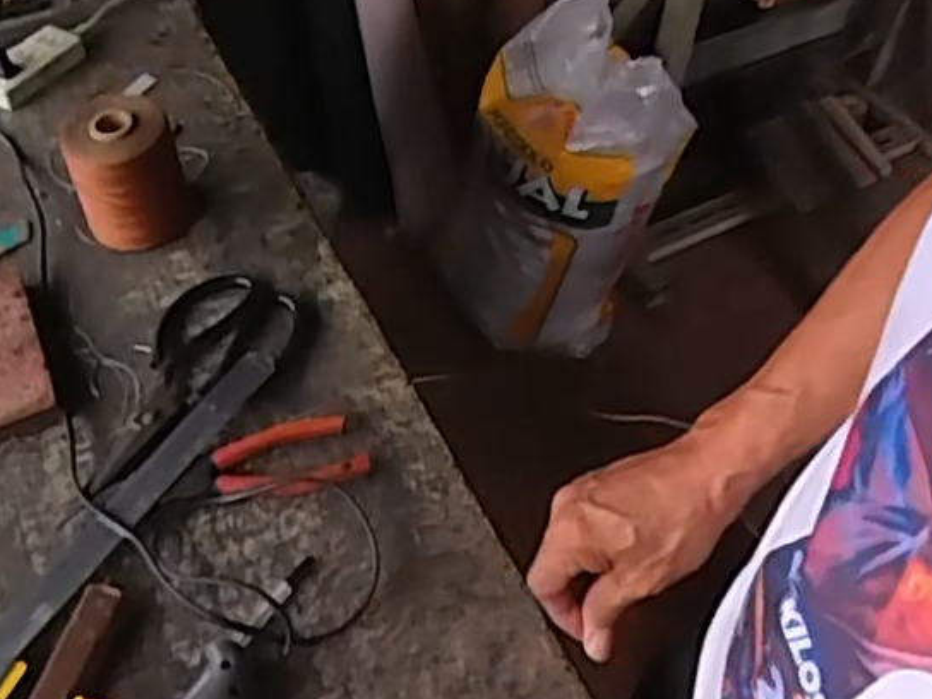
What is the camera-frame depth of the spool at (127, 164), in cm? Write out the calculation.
Edge pixels: (104, 95), (151, 250)
True size across the view ≈ 12.6 cm
Apparent size = √((151 - 104)² + (250 - 95)²) = 162 px
Focal length ≈ 1010 px
Depth = focal length · true size / apparent size = 1010 · 12.6 / 162 = 78.6 cm
